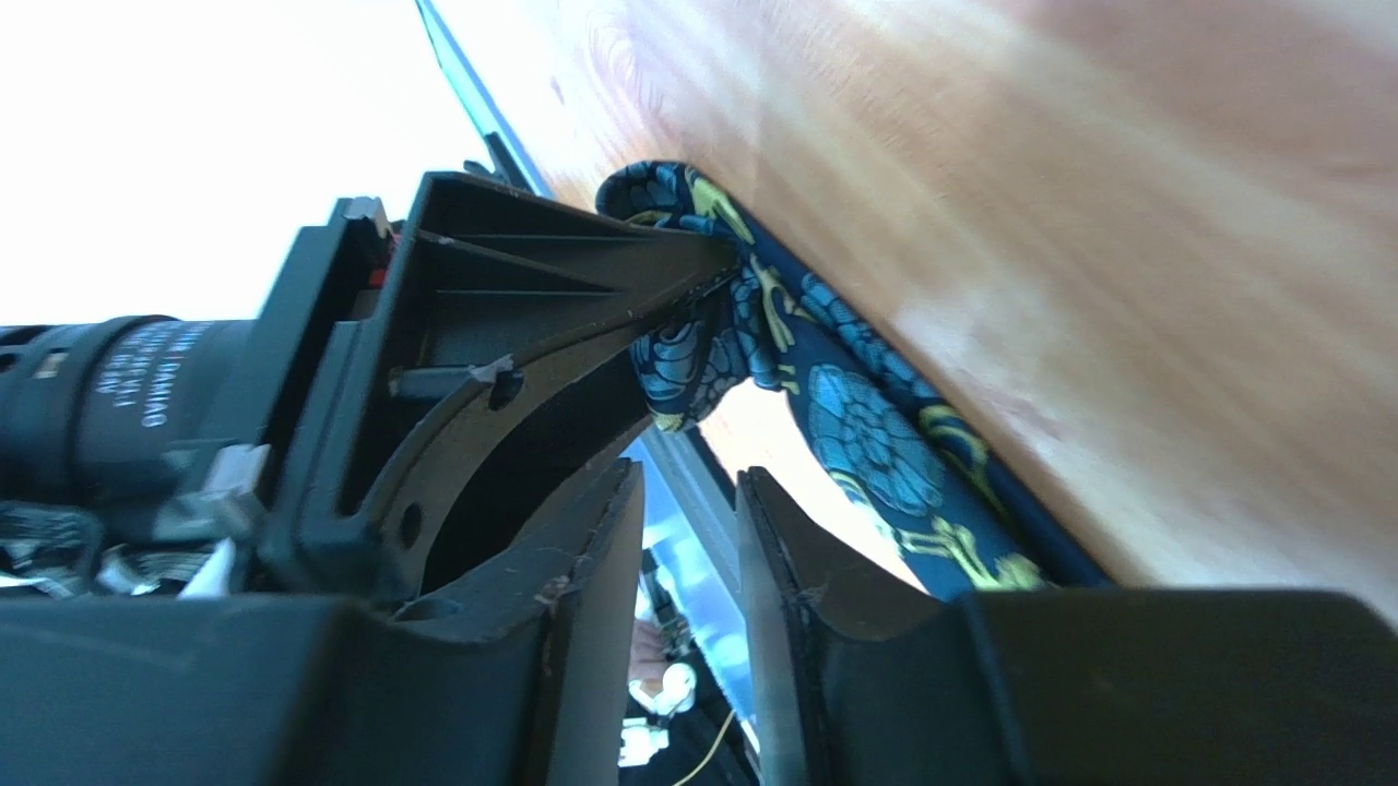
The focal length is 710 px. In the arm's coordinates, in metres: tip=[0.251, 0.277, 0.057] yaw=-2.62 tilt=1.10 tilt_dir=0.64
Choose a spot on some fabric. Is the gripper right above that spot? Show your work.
Fabric: pixel (779, 334)
Going straight down, the gripper lands at: (828, 405)
Gap right in the image ≈ -0.024 m
Gap up in the image ≈ -0.004 m
Image right, in the arm's axes = (cos(yaw), sin(yaw)) = (cos(-2.62), sin(-2.62)) = (-0.867, -0.498)
Image up, in the arm's axes = (-sin(yaw), cos(yaw)) = (0.498, -0.867)
Move = gap right × image right + gap up × image up = -0.024 × (-0.867, -0.498) + (-0.004) × (0.498, -0.867) = (0.019, 0.015) m
Target = tip + move = (0.251, 0.277) + (0.019, 0.015) = (0.270, 0.292) m
Distance to move = √(0.019² + 0.015²) = 0.024 m
Lined up (within 0.02 m)? 0.024 ≥ 0.02, so no
